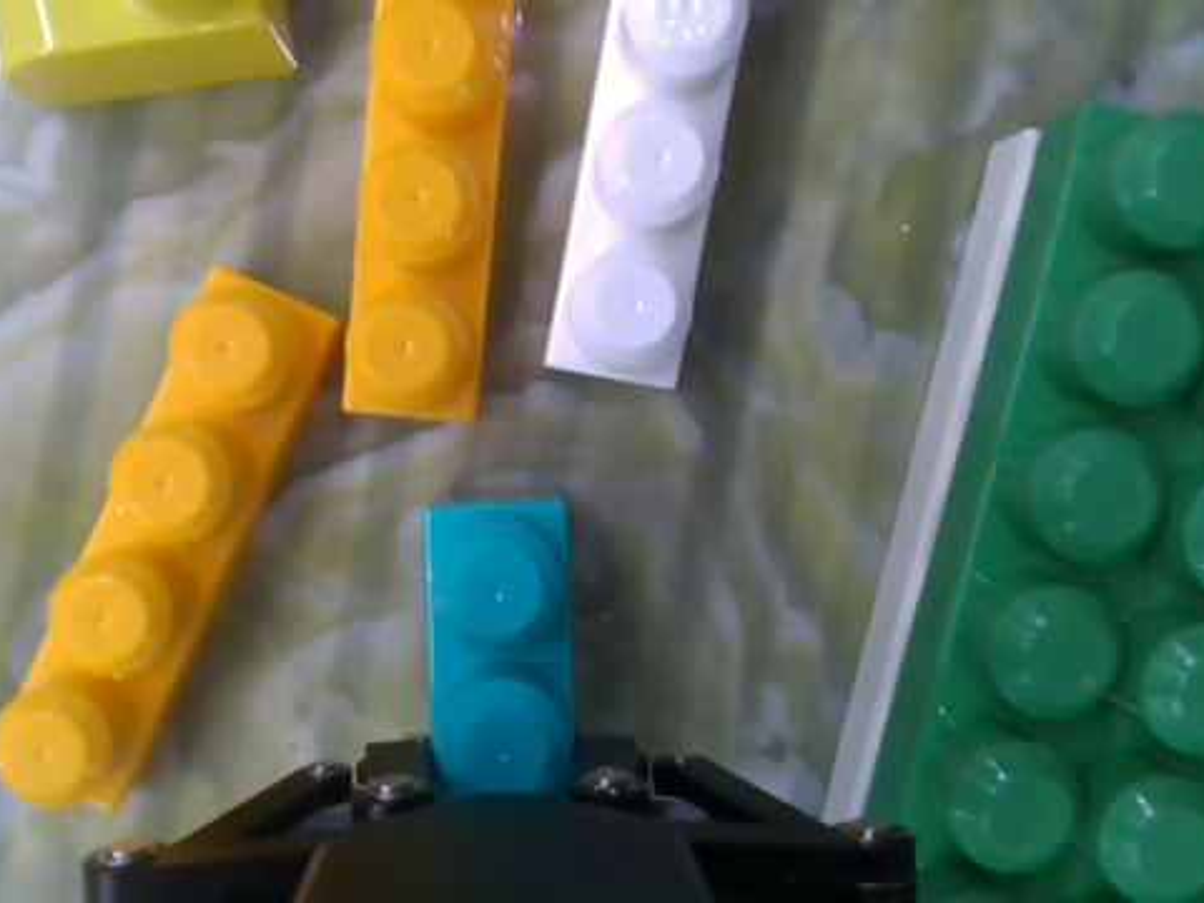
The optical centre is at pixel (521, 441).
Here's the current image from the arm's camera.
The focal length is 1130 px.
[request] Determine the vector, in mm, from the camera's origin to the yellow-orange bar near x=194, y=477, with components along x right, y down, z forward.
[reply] (-70, 8, 243)
